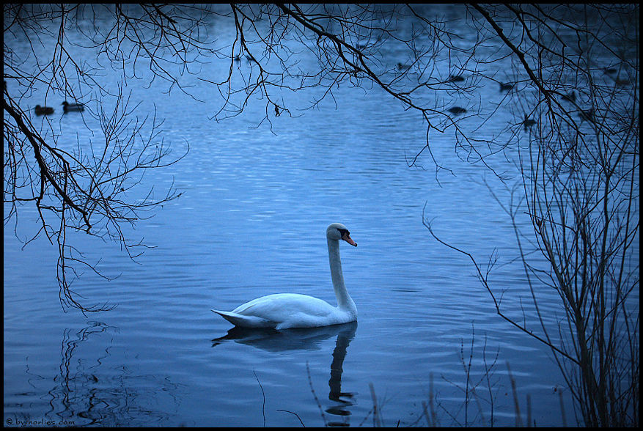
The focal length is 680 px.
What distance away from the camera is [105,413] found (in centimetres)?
548

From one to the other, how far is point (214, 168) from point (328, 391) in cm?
1315

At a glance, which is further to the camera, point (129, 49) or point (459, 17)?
point (129, 49)

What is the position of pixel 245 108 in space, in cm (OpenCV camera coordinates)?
(-362, -511, 3275)

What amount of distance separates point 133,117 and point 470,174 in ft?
45.9

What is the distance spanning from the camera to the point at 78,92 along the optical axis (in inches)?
1287

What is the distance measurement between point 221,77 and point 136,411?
33.7 meters

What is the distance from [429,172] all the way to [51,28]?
3906 cm

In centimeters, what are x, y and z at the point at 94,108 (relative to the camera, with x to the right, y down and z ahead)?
(-934, -443, 2820)

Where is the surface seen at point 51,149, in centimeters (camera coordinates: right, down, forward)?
(-203, -49, 515)

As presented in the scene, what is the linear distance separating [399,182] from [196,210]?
5.43 m

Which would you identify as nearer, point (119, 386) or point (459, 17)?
point (459, 17)

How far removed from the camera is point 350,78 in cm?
542

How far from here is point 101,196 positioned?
198 inches

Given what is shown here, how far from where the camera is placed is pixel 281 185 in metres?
16.6

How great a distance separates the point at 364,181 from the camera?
17.1 meters

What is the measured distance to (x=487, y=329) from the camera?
7754 mm

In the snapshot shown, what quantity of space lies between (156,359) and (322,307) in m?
2.05

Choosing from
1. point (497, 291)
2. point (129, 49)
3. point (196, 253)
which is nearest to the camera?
point (497, 291)

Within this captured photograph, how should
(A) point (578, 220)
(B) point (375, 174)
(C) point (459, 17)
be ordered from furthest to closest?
(B) point (375, 174) > (C) point (459, 17) > (A) point (578, 220)

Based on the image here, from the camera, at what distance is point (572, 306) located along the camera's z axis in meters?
3.71

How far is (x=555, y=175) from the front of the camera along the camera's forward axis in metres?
3.89

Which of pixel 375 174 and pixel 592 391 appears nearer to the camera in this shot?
pixel 592 391
